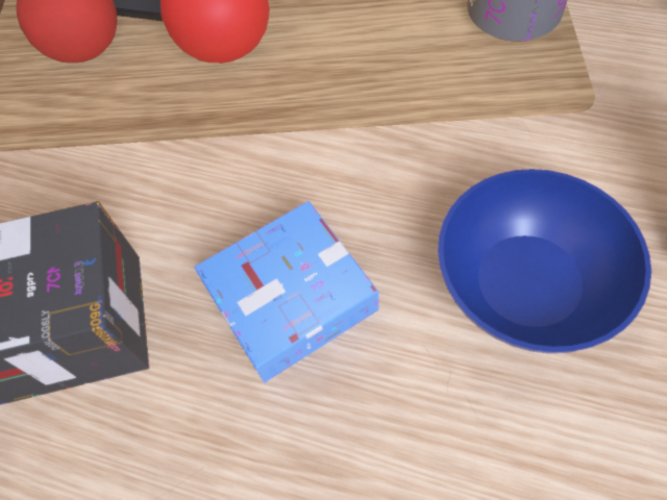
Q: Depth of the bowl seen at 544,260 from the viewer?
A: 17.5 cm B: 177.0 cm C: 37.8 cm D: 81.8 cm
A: C
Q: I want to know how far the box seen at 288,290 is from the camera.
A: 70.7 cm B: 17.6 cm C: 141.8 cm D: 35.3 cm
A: D
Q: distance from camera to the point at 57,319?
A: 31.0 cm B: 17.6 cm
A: A
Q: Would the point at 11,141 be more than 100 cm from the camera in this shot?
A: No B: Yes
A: A
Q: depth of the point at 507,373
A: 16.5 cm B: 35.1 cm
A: B
